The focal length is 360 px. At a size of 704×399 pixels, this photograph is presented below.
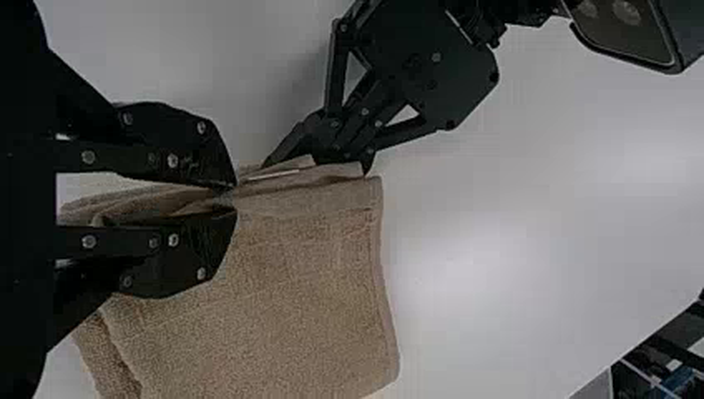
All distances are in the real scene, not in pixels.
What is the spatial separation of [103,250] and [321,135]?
0.131 metres

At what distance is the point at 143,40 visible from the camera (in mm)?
211

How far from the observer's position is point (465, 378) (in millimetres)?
380

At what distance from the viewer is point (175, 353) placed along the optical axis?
0.216 m

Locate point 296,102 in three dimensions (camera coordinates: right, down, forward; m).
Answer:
(-0.043, -0.067, 0.253)

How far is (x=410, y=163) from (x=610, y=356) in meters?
0.420

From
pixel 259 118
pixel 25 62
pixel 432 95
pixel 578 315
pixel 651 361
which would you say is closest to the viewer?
pixel 25 62

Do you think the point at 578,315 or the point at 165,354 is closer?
the point at 165,354

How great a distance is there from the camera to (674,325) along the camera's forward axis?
207.7 cm

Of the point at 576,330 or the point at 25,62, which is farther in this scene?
the point at 576,330

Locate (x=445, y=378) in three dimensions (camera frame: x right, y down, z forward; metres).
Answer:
(0.091, 0.185, 0.368)

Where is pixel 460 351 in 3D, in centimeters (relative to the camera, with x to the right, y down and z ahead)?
(10.6, 15.8, 36.9)

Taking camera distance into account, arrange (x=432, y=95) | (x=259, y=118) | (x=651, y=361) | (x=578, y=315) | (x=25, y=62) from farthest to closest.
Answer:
(x=651, y=361) > (x=578, y=315) > (x=259, y=118) > (x=432, y=95) > (x=25, y=62)

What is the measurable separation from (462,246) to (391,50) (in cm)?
21.1

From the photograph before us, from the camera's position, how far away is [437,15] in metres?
0.186

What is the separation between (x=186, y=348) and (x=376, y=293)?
5.23 inches

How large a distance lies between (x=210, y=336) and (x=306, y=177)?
0.387 ft

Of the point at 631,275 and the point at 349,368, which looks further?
the point at 631,275

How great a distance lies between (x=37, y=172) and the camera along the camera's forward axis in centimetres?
9.6

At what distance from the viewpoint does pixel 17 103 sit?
94 millimetres

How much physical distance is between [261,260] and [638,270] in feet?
1.591

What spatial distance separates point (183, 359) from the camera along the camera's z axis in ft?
0.721

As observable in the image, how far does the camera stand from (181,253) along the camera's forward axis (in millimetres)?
141
